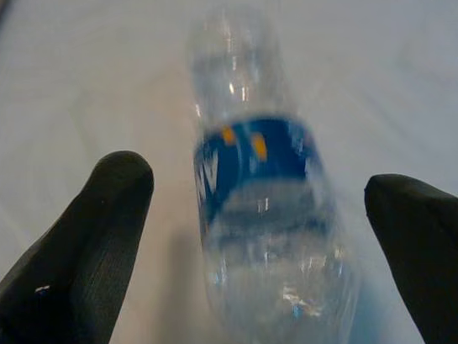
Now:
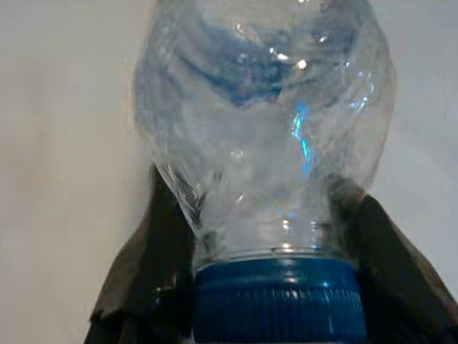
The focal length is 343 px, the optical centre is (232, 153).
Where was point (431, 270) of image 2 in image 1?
on the gripper
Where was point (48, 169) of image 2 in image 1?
hidden
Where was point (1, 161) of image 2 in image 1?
hidden
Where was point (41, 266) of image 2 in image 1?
[136, 314]
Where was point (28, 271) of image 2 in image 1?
[126, 321]
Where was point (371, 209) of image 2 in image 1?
on the gripper
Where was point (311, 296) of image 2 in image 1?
out of view
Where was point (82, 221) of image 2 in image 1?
[161, 259]
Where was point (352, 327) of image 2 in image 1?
on the gripper
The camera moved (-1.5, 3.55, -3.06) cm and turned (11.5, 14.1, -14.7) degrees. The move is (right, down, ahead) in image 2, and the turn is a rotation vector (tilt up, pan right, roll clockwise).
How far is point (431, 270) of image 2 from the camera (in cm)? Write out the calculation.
In image 1: it moves with the camera, so can't triangulate
Depth by eye ~ 6.3 cm
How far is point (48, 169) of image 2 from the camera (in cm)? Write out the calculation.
In image 1: hidden, so can't triangulate
Depth by eye ~ 19.6 cm
